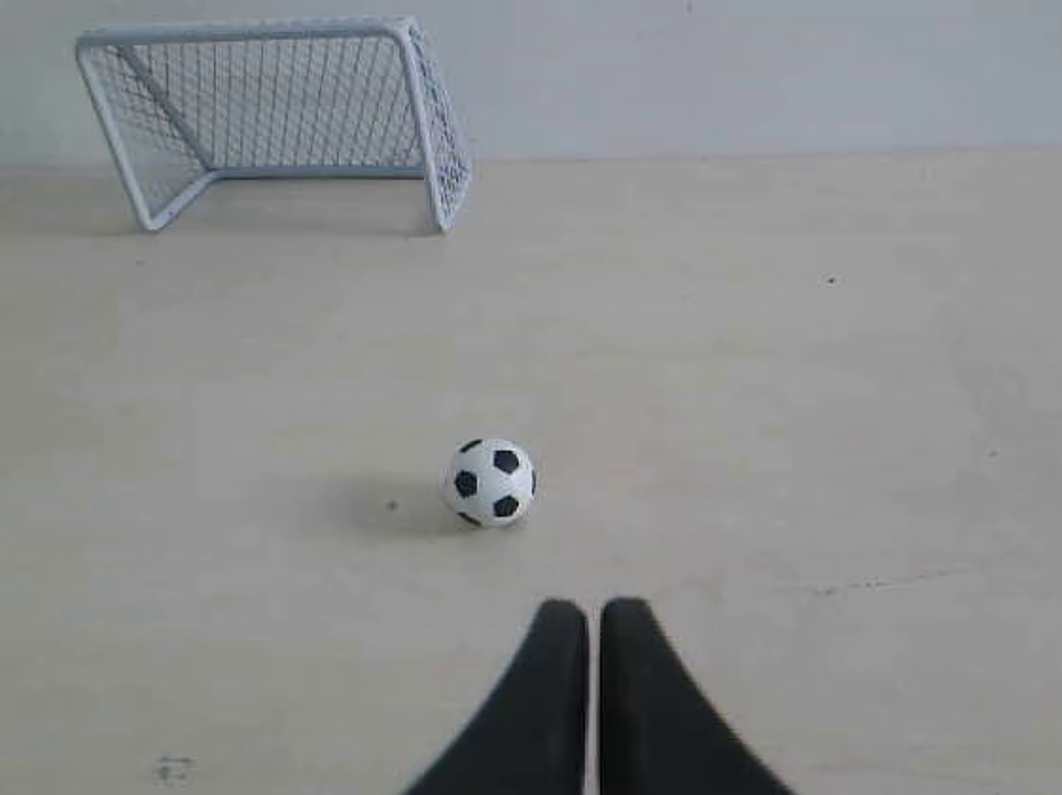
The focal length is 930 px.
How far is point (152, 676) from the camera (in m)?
0.33
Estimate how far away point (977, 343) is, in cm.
46.0
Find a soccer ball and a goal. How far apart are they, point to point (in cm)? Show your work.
Soccer ball: at (493, 481), depth ~ 35.4 cm
Goal: at (277, 120), depth ~ 65.0 cm
Gap in the image plane ~ 29.4 cm
Depth gap = 65.0 - 35.4 = 29.6 cm
Straight-line distance = sqrt(gap in the image plane**2 + depth gap**2) = sqrt(29.4**2 + 29.6**2) = 41.7 cm
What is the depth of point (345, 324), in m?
0.51
